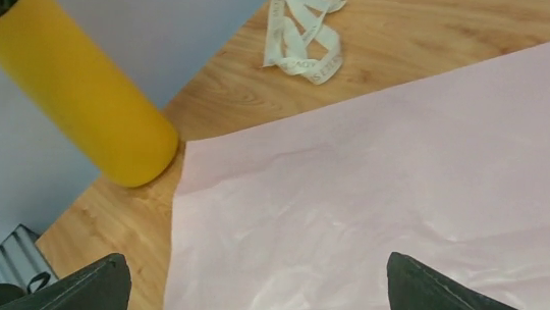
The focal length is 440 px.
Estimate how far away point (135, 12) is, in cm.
66.3
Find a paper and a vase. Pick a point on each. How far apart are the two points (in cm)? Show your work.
Paper: pixel (504, 168), depth: about 42.0 cm
Vase: pixel (36, 43), depth: about 46.0 cm
Difference across the image: about 49.4 cm
Depth difference = 46.0 - 42.0 = 4.0 cm
Straight-line distance = sqrt(difference across the image^2 + depth difference^2) = sqrt(49.4^2 + 4.0^2) = 49.6 cm
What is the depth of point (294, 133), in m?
0.560
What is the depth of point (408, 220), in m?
0.433
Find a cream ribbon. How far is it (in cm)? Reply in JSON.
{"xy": [285, 38], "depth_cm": 67.3}
